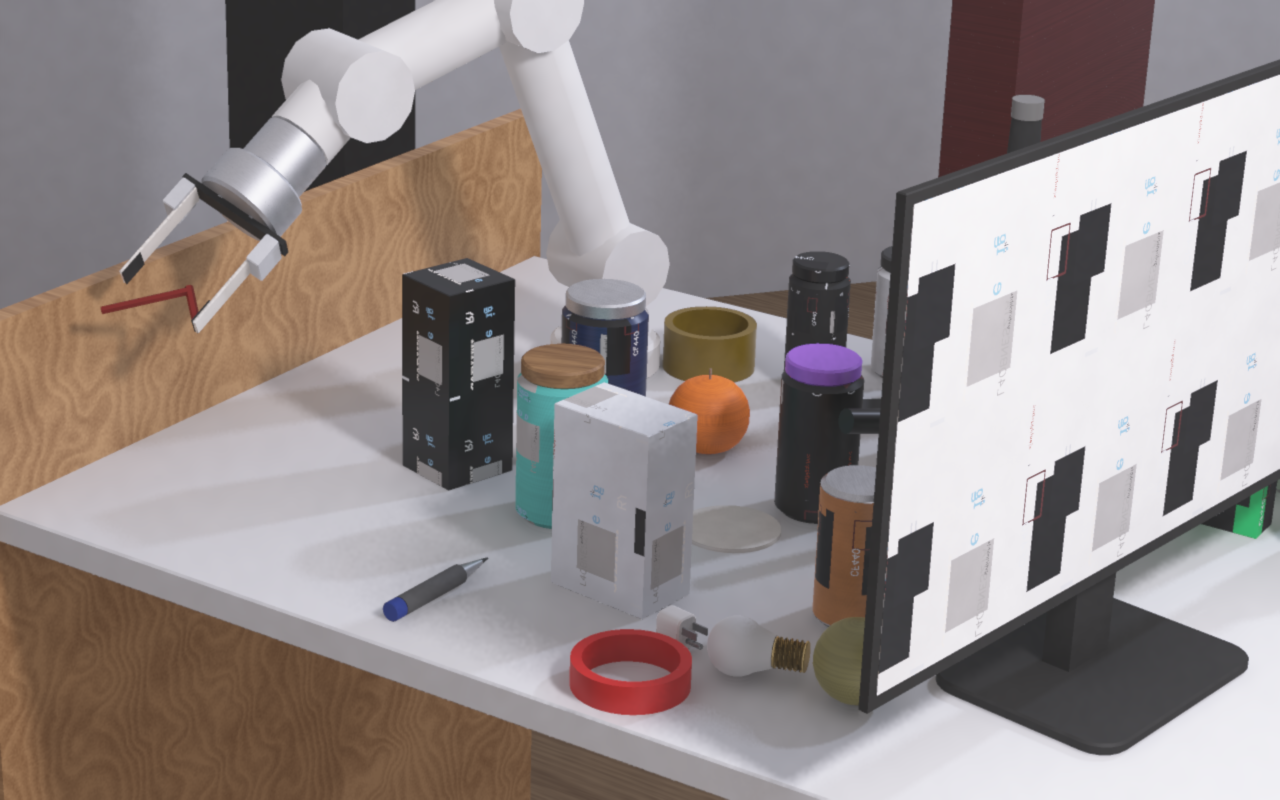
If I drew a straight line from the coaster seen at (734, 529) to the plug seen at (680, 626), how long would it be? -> roughly 0.8 ft
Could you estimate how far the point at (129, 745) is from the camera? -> roughly 8.2 ft
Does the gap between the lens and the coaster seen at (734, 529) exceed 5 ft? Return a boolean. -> true
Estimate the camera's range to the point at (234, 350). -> roughly 8.2 ft
